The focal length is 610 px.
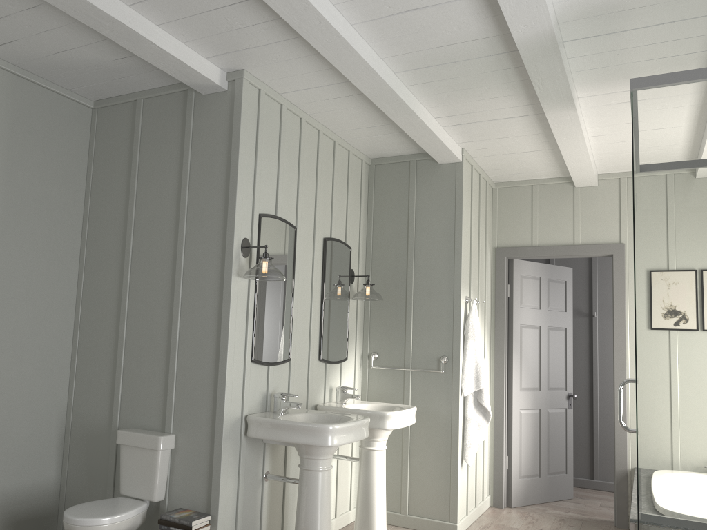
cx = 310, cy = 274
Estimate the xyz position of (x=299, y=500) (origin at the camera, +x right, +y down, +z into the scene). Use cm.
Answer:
(-6, 122, 329)

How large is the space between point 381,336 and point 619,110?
222 centimetres

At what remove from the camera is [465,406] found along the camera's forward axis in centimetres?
450

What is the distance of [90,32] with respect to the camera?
3.01 metres

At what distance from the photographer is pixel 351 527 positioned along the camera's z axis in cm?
436

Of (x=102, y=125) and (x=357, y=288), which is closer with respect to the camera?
(x=102, y=125)

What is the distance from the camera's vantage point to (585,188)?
5.06 meters

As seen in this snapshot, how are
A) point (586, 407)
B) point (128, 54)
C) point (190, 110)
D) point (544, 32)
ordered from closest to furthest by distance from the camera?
point (544, 32) → point (128, 54) → point (190, 110) → point (586, 407)

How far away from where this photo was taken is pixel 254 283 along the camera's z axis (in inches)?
134

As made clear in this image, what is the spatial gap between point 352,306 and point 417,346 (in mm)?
565

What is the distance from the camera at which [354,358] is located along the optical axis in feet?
15.1

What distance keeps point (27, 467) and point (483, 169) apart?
3.94 metres

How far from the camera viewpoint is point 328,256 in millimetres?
4207

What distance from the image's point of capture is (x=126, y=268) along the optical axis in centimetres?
361

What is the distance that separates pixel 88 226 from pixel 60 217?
0.60 feet

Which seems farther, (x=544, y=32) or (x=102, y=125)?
(x=102, y=125)

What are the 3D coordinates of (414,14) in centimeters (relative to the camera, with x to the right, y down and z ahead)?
(46, -116, 272)

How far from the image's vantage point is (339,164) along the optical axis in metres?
4.41

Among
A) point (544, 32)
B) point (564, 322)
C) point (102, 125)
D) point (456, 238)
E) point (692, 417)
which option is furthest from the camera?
point (564, 322)

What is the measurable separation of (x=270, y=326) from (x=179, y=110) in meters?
1.37

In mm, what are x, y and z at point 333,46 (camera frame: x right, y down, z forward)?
(105, -1065, 2849)

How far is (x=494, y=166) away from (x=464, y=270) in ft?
3.26

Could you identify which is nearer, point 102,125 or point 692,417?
point 692,417
